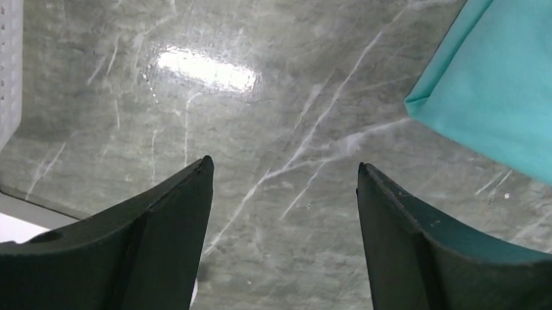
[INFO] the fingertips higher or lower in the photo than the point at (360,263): higher
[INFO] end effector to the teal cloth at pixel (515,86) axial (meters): 0.076
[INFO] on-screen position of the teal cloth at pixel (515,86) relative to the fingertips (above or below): above
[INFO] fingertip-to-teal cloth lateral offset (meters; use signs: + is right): +0.129
